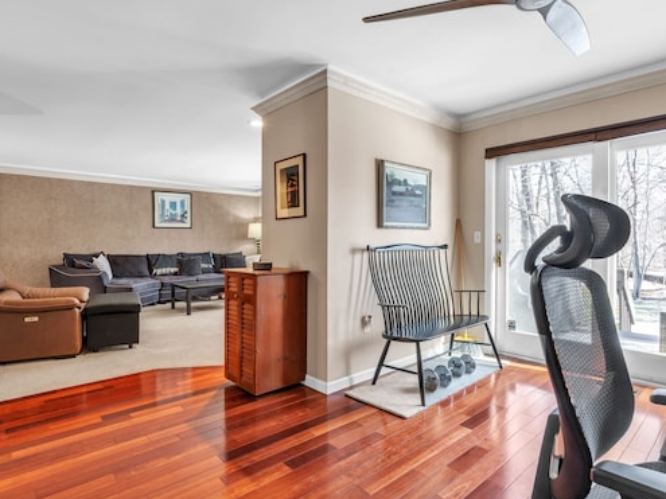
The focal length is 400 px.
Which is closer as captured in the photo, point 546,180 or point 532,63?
point 532,63

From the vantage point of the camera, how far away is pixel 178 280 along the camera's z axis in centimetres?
685

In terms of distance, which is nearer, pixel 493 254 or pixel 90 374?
pixel 90 374

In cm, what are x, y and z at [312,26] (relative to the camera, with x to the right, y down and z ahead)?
(-12, -130, 231)

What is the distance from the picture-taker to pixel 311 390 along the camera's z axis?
2.98m

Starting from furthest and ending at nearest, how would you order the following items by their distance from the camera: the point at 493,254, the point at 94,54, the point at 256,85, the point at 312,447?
the point at 493,254, the point at 256,85, the point at 94,54, the point at 312,447

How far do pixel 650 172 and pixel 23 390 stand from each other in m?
4.97

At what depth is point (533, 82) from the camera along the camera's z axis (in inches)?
127

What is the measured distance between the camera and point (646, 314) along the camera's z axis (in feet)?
10.3

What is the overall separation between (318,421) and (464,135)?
3081 millimetres

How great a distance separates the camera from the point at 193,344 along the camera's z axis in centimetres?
427

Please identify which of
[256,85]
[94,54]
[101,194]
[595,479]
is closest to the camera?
[595,479]

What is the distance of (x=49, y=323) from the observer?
3.63 m

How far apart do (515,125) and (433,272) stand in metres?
1.54

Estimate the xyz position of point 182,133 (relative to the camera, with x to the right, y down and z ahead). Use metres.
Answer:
(-1.71, -1.31, 4.46)

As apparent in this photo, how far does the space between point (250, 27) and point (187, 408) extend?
2423 millimetres

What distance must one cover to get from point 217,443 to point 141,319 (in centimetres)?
393

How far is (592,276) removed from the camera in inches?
48.0

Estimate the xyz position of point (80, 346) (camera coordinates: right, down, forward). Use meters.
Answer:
(-2.45, 0.94, 3.81)

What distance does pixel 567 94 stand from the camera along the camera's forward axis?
3343 mm

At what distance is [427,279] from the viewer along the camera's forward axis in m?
3.59

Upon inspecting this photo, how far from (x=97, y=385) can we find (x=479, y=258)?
351 cm
